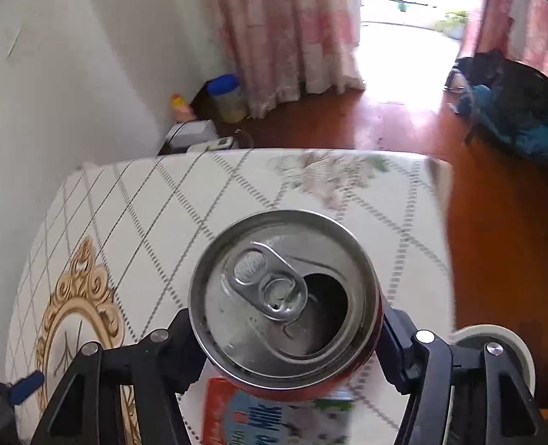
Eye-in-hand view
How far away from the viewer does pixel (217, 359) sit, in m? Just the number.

0.066

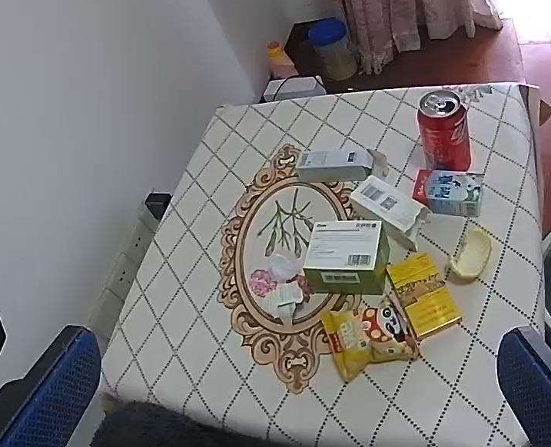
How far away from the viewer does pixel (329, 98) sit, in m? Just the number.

0.812

